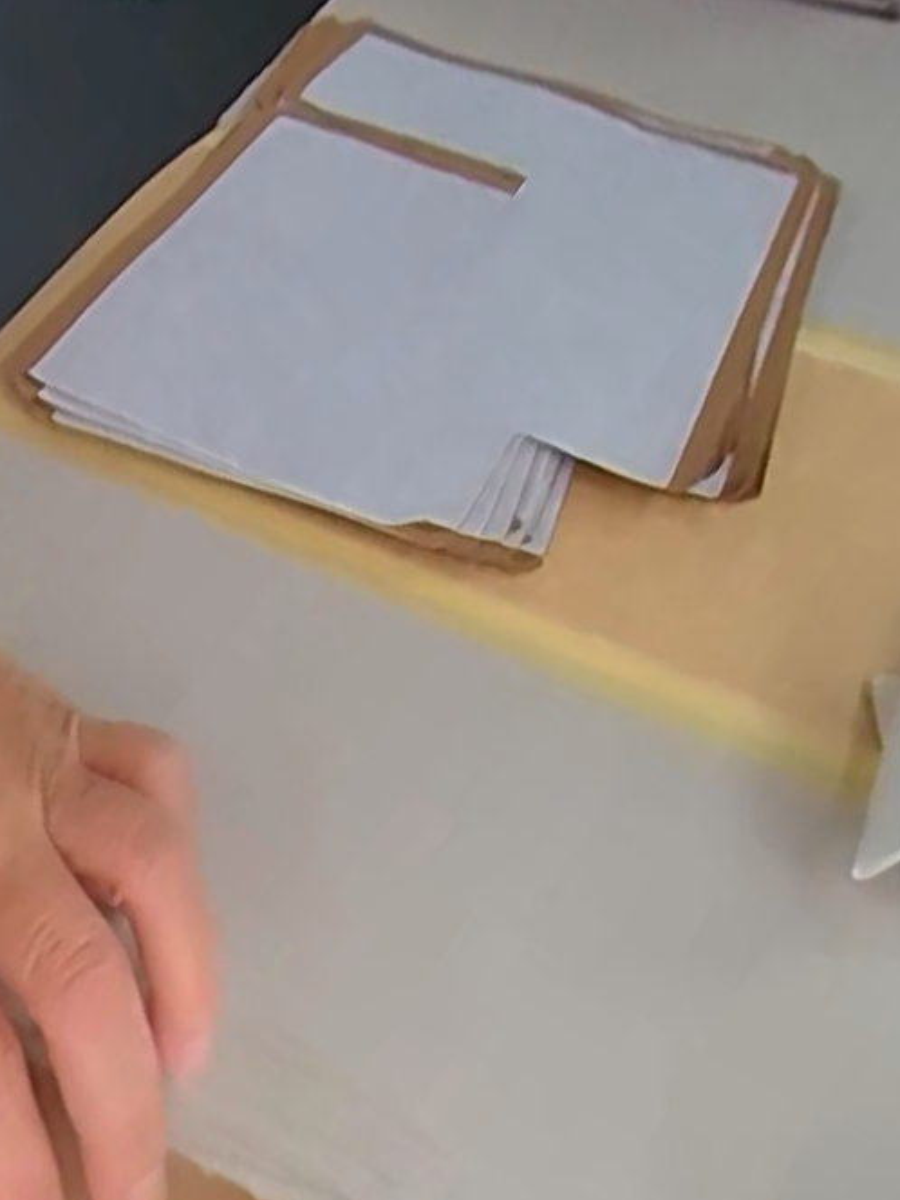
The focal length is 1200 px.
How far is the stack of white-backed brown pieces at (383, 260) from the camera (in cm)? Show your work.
Endpoints: (96, 290), (758, 493)
True size: about 23.4 cm
Size in pixels = sqrt((758 - 96)^2 + (493 - 290)^2) = 692 px
Distance from the camera = focal length * true size / size in pixels = 1200 * 23.4 / 692 = 40.6 cm
